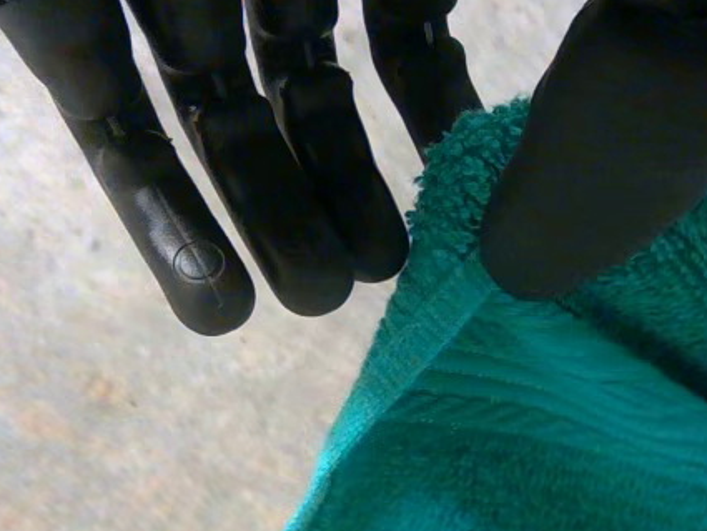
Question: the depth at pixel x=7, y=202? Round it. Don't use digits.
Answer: sixty-five centimetres

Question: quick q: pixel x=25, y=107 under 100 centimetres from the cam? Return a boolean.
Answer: true

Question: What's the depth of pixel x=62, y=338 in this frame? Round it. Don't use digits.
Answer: sixty-four centimetres

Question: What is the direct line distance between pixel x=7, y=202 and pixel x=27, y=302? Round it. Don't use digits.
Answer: ten centimetres

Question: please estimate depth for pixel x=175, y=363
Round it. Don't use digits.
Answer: sixty-six centimetres

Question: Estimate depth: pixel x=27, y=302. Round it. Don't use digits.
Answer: sixty-four centimetres

